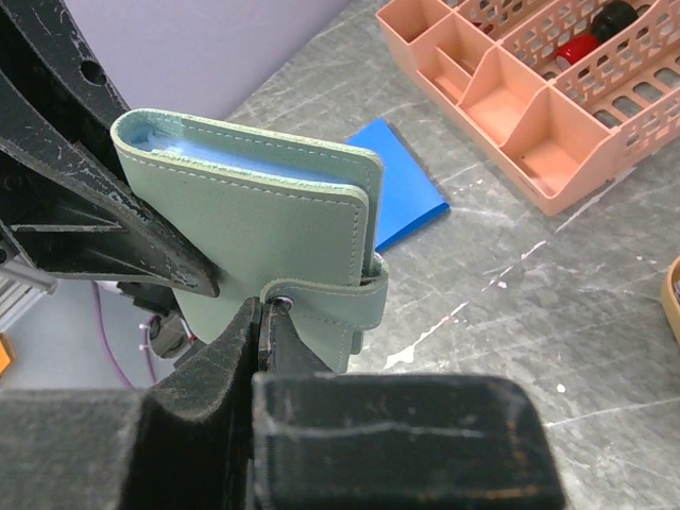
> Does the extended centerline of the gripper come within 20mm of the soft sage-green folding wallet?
Nope
